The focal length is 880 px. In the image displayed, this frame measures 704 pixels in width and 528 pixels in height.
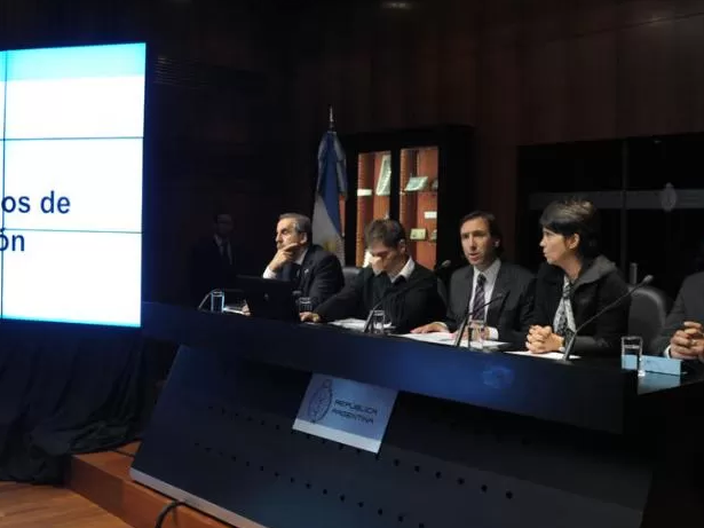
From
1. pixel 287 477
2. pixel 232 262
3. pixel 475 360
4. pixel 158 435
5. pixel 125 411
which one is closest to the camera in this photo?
pixel 475 360

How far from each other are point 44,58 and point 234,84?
3010 millimetres

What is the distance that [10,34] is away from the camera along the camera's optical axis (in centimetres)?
585

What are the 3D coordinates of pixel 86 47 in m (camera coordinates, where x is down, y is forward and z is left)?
(-1.04, 4.19, 1.28)

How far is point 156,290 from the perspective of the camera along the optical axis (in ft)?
21.8

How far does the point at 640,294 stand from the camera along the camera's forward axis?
3.11m

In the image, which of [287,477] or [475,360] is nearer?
[475,360]

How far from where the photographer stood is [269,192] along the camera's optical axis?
7.40m

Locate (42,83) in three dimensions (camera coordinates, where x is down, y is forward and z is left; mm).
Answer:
(-888, 4265, 1518)

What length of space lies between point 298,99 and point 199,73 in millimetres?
880

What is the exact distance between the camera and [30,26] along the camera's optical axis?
598cm

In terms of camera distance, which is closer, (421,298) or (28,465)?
(421,298)

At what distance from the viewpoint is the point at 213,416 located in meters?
3.33

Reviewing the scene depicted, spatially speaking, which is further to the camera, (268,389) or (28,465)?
(28,465)

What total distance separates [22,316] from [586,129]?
349 cm

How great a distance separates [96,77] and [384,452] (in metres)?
2.52

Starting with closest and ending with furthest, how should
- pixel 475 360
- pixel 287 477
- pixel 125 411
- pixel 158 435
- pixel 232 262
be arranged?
pixel 475 360, pixel 287 477, pixel 158 435, pixel 125 411, pixel 232 262

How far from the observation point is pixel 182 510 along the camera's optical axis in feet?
10.7

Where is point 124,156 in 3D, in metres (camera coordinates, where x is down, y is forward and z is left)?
(-0.51, 4.14, 1.08)

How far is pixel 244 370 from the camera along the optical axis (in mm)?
3286

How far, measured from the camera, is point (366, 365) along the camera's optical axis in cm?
257

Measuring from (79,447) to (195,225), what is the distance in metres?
3.07

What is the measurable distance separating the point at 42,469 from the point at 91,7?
363 centimetres
